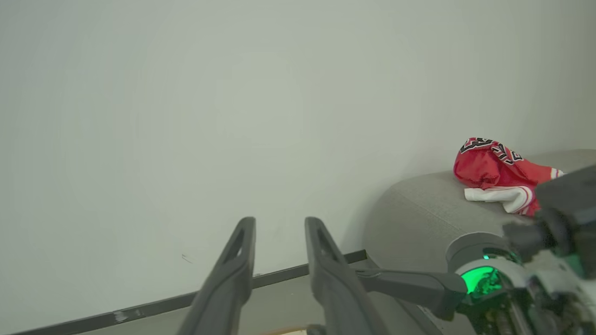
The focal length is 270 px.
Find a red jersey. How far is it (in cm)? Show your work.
Location: (491, 164)
Endpoints: (492, 202), (515, 152)
Size in pixels = √((515 − 492)² + (202 − 152)²) = 55 px
True size ≈ 11.5 cm
Distance = focal length × true size ÷ size in pixels = 270 × 11.5 ÷ 55 = 56.5 cm
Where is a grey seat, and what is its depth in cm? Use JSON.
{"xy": [421, 208], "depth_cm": 60.2}
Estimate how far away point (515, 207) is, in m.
0.494
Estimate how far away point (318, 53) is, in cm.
54.4
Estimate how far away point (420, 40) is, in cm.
60.2
